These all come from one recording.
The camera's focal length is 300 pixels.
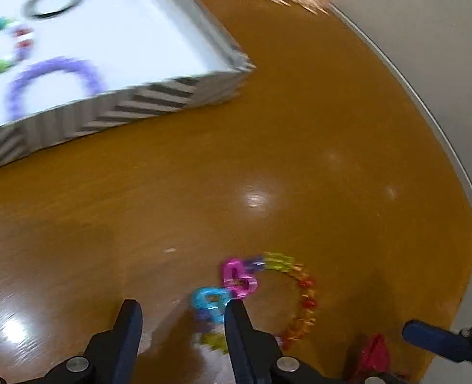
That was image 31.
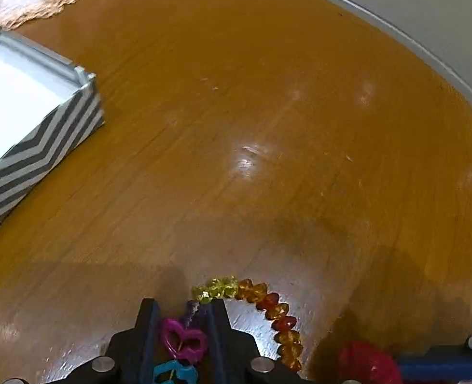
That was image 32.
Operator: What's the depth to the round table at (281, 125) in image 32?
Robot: Its depth is about 17.6 cm.
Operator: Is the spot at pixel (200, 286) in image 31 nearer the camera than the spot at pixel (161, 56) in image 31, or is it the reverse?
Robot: I'd say the spot at pixel (200, 286) in image 31.
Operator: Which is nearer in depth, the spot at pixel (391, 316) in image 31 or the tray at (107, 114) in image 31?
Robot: Should be the tray at (107, 114) in image 31.
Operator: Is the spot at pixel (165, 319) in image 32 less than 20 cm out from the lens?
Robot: Yes.
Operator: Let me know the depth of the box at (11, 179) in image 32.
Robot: Looks like 10.2 cm.
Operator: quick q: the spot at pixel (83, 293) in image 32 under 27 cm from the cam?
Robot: Yes.
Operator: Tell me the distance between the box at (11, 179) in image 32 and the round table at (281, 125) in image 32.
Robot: Close to 14.8 cm.
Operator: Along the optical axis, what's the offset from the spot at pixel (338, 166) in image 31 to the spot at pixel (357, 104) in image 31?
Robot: 5.8 cm behind.
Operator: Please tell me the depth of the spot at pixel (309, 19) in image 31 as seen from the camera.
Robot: The camera is 34.8 cm from the spot at pixel (309, 19) in image 31.
